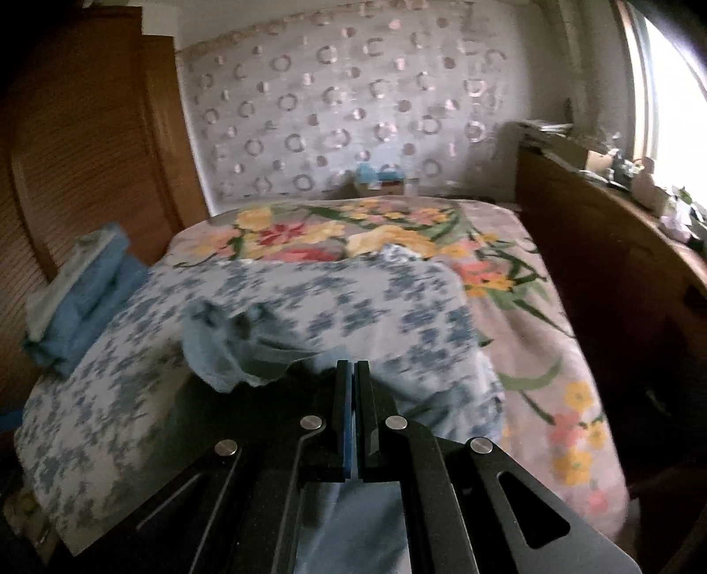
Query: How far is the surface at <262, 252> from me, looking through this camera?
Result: 0.94 meters
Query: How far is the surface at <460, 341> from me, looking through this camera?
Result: 0.23 meters
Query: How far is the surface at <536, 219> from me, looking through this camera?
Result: 1.43 meters
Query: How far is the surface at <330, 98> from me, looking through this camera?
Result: 1.44 meters
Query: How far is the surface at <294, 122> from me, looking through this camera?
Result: 1.56 meters
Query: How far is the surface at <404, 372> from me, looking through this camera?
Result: 0.21 meters
